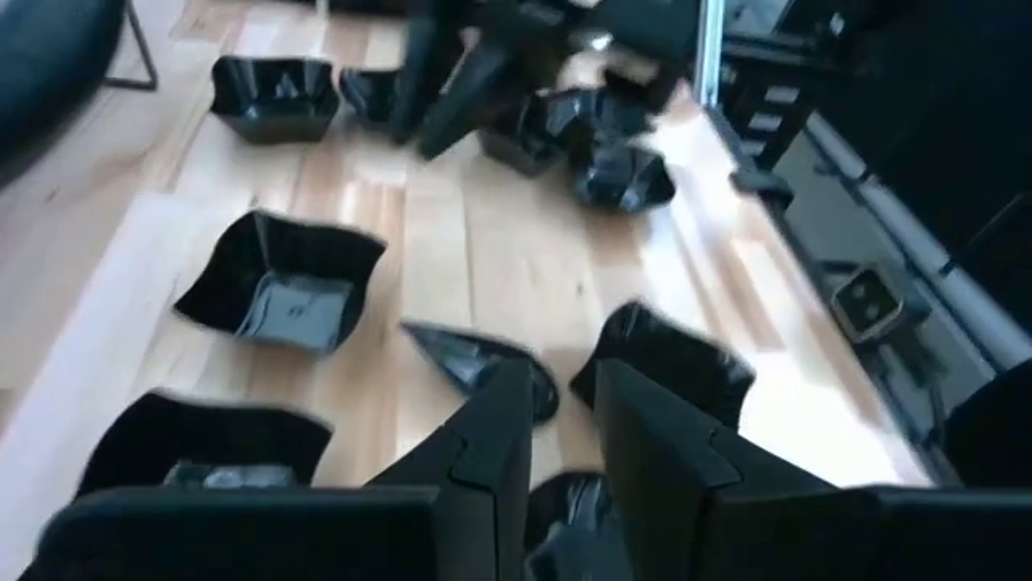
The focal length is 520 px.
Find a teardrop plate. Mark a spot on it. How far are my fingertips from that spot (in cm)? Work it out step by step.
Where the fingertips would meet: pixel (567, 387), depth ≈ 11.0 cm
Teardrop plate: pixel (476, 355), depth ≈ 29.5 cm
Ahead = object depth − fingertip depth = 29.5 − 11.0 = 18.5 cm
Right of the fingertips ≈ -3.4 cm
Down from the fingertips ≈ 1.5 cm
Total distance = √(ahead² + right² + down²) = √(18.5² + (-3.4)² + 1.5²) = 18.9 cm
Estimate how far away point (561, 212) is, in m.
0.42
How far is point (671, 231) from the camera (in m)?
0.43
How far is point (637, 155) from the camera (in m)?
0.43
